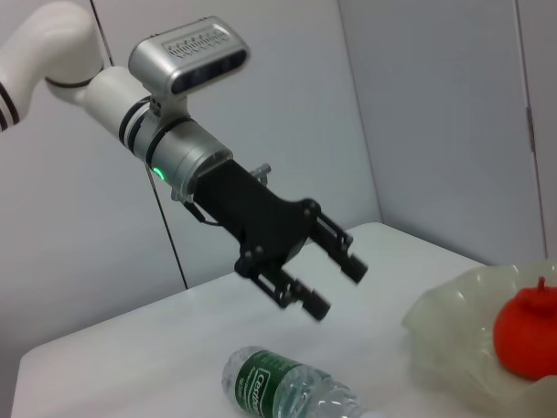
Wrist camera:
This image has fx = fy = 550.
From the bottle at (290, 394) to point (273, 359) it is 5 centimetres.
The direct distance between point (215, 155) and point (286, 149) works out to 48 centimetres.
Depth-wise, of the bottle at (290, 394) and point (419, 42), the nearer is the bottle at (290, 394).
A straight line from point (419, 42) to point (306, 163) would be 29 centimetres long.
Weighing point (286, 149) against point (518, 29) for camera distance, the nearer is point (518, 29).
